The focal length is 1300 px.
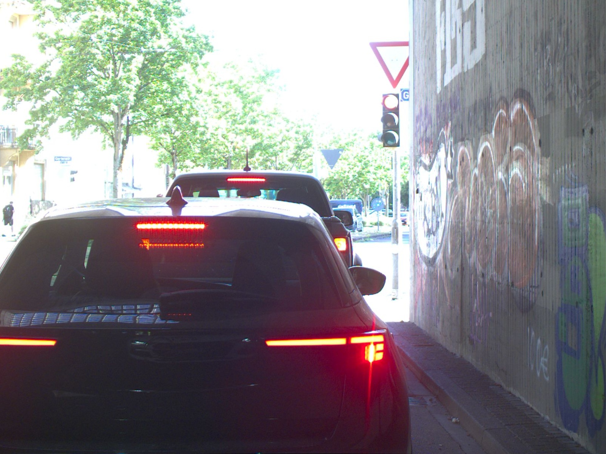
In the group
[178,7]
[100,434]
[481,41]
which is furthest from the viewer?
[178,7]

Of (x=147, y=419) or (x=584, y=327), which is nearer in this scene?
(x=147, y=419)

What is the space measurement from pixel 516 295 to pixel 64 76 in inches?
1920

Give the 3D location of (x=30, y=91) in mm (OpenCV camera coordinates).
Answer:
(-11600, -5744, 55137)

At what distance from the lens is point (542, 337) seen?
351 inches

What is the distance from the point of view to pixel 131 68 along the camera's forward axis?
5832 centimetres

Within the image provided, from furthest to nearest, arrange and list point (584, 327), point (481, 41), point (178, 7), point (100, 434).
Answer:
point (178, 7), point (481, 41), point (584, 327), point (100, 434)

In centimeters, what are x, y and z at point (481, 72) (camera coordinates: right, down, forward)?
(156, -134, 1138)

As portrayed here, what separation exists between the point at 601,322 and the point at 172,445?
3708 mm

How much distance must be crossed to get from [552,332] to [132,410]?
4.88 m

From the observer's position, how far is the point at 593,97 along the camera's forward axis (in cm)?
747

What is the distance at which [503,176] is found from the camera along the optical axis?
10.4 meters

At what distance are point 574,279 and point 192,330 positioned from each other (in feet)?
13.4

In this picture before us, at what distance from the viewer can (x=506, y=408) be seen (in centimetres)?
925

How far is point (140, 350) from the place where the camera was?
4.27 meters

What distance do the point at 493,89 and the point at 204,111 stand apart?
49999 millimetres

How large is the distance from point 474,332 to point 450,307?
1.53 metres

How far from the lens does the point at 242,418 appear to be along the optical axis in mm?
4304

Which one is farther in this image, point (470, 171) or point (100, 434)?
point (470, 171)

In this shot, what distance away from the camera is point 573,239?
26.1ft

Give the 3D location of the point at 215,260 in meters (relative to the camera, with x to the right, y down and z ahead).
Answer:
(-0.32, 0.12, 4.72)

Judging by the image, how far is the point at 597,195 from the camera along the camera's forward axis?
24.3 ft

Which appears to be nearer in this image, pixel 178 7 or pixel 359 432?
pixel 359 432
